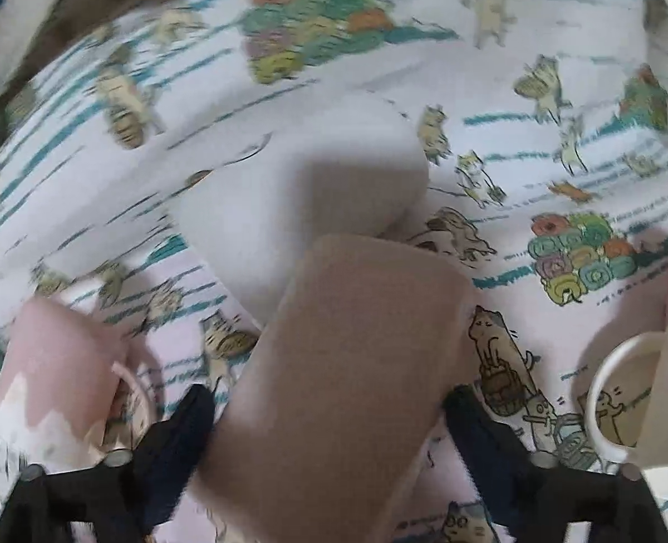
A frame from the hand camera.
Of the pair the beige square cup at (341, 382) and pixel (522, 159), the one farther out is pixel (522, 159).
Of the pair pixel (185, 171) and pixel (302, 1), the one farther out is pixel (185, 171).
Of the pair pixel (576, 409) and pixel (526, 267), the one farther out is pixel (526, 267).
Of the pair pixel (206, 277) and pixel (314, 260), the one farther out is pixel (206, 277).
